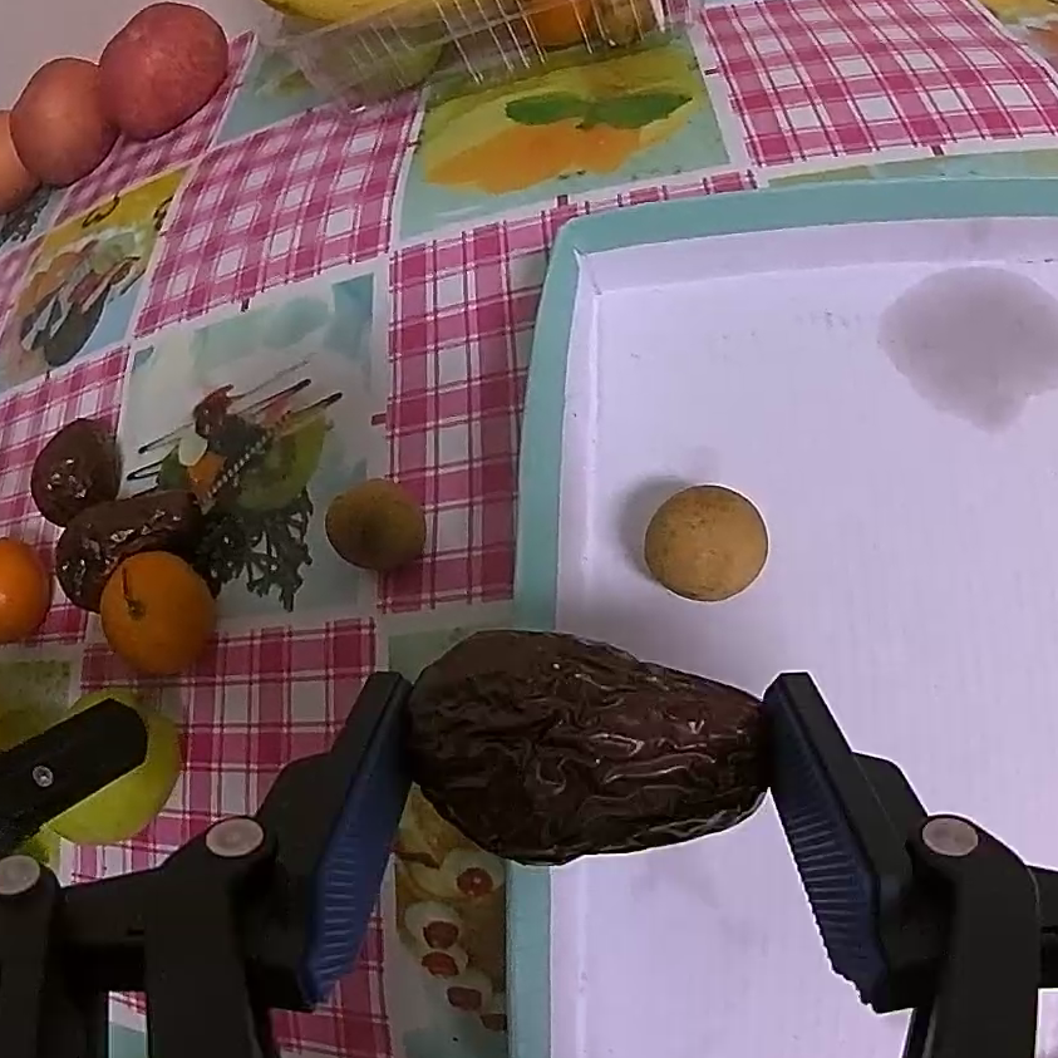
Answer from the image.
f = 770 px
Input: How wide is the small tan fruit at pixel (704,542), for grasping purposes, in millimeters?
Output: My estimate is 27 millimeters.
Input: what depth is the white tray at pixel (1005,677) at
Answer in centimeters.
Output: About 15 centimeters from the camera.
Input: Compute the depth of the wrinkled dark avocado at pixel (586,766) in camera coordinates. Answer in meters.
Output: 0.10 meters from the camera.
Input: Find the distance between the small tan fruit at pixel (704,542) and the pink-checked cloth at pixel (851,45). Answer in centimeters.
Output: Best guess: 21 centimeters.
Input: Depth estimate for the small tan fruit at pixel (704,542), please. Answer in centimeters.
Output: Estimated at 16 centimeters.
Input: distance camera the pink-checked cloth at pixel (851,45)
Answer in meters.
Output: Approximately 0.24 meters.
